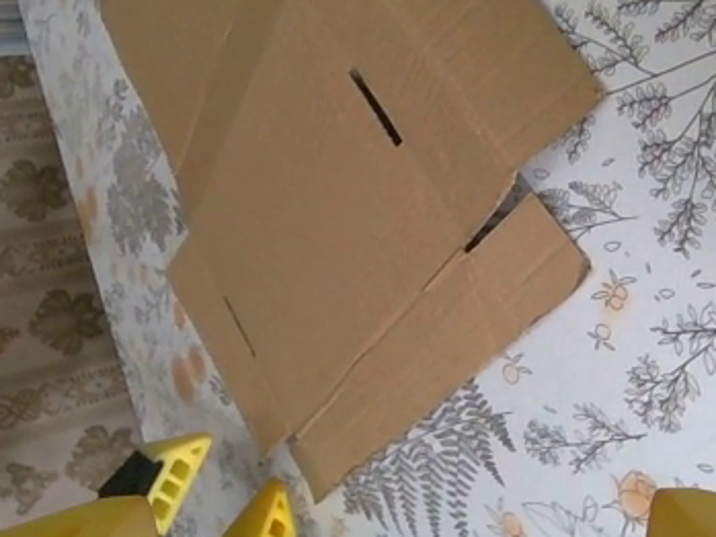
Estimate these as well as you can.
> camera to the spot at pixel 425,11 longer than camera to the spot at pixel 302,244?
No.
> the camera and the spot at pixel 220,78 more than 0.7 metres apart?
No.
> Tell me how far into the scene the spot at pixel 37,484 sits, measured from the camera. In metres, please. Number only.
0.761
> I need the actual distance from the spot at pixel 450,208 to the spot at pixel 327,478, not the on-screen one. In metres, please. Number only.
0.203
